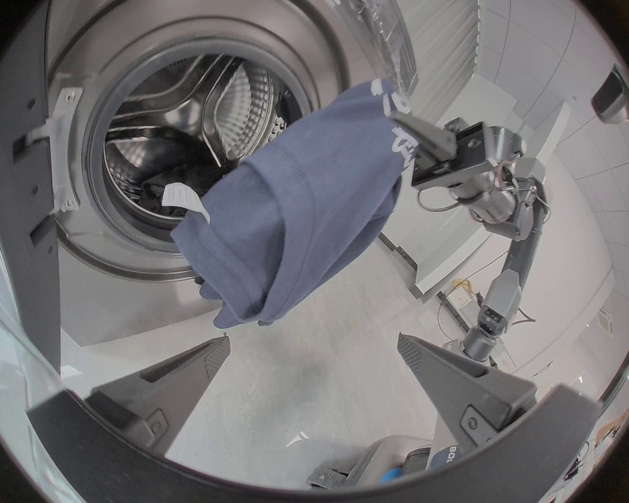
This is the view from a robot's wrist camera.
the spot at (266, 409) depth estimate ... 15.4 in
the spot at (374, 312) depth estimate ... 42.4 in
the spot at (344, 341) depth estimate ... 30.0 in
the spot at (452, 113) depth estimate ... 63.1 in
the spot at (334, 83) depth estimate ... 7.8 in
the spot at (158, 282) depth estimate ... 10.2 in
